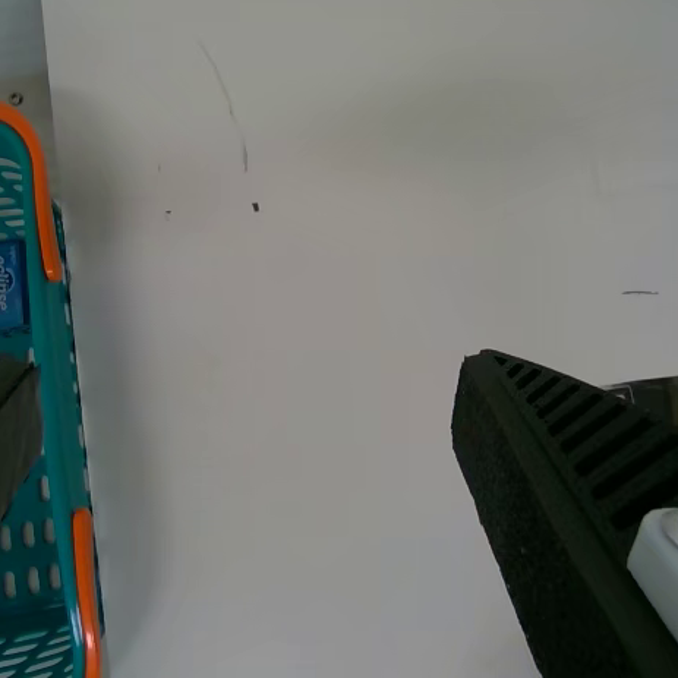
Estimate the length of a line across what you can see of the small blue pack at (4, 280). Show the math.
Actual size ≈ 7.9 cm
Opposite edges: (2, 244), (7, 333)
Size in pixels = √((7 - 2)² + (333 - 244)²) = 89 px
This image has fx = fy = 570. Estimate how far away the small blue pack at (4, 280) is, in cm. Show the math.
Distance = focal length · actual size / size in pixels = 570 · 7.9 / 89 = 50.6 cm
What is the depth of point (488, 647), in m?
0.332
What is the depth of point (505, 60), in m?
0.397
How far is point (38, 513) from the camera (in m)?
0.479
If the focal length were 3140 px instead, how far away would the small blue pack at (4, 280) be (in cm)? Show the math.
Distance = focal length · actual size / size in pixels = 3140 · 7.9 / 89 = 278.7 cm
